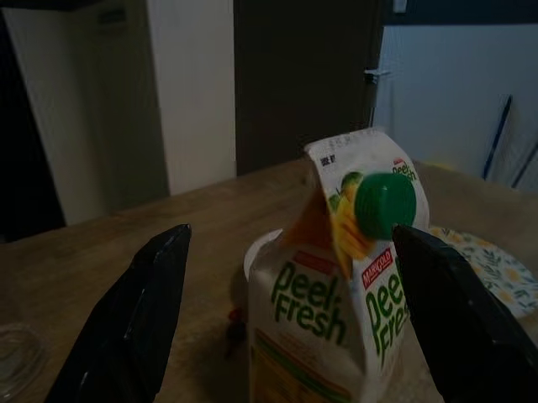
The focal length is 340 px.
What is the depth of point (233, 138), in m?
0.64
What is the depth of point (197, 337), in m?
0.31
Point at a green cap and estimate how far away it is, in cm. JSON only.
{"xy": [385, 199], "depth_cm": 12.6}
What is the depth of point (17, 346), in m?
0.29
